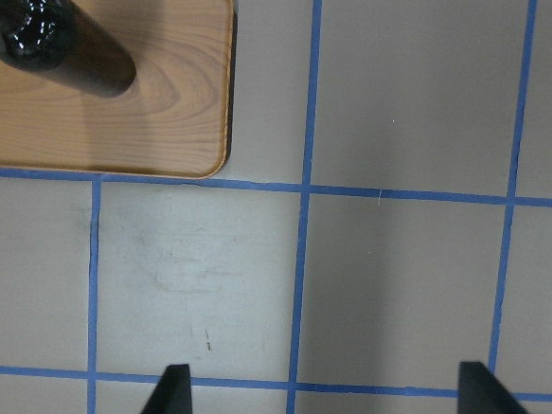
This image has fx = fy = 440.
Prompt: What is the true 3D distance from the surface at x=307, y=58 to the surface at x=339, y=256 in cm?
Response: About 23.0 centimeters

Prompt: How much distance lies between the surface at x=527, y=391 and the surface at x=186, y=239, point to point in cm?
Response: About 45.4 centimeters

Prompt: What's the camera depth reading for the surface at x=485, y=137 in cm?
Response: About 50.1 centimeters

